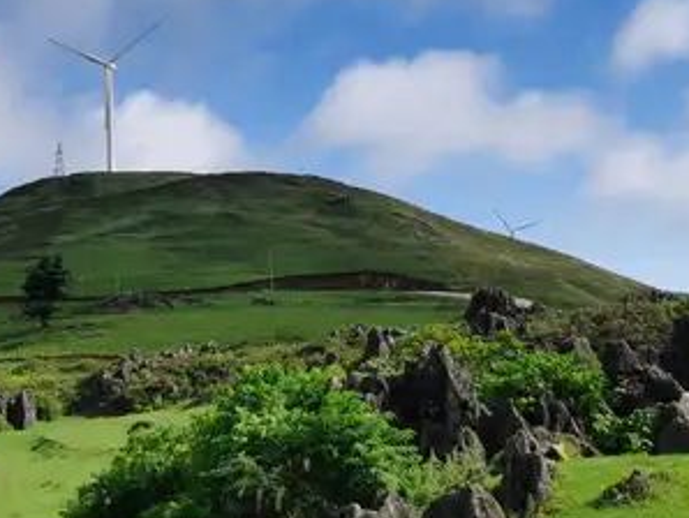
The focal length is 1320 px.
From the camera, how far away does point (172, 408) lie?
79.9 m

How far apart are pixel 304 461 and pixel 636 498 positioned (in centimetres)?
894

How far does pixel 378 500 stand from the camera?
1449 inches

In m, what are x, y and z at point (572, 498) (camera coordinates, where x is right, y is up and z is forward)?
(6.12, -6.44, 37.23)

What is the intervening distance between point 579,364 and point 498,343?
391 inches

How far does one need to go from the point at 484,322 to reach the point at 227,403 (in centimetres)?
3720

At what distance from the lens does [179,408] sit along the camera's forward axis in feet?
257

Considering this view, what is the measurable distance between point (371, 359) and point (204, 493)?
32.6 metres

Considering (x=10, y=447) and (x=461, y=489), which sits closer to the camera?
(x=461, y=489)

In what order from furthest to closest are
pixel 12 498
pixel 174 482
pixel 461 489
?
pixel 12 498
pixel 174 482
pixel 461 489

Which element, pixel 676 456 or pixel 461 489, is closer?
pixel 461 489

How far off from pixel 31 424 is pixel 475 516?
49.2m

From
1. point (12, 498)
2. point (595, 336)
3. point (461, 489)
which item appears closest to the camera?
point (461, 489)

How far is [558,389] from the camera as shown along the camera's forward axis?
50.6 m

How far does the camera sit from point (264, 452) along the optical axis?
37.7m

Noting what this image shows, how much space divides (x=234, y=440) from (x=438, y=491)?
6147 mm

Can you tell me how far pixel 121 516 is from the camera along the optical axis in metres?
41.0

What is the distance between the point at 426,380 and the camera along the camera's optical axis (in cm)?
4961

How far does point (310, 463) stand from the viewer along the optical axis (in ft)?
124

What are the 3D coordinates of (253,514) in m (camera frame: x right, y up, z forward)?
(-2.51, -6.88, 36.47)

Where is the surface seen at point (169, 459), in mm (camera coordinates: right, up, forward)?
(-5472, -6215, 41667)

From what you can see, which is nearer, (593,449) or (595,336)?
(593,449)

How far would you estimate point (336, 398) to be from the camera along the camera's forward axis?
38409mm
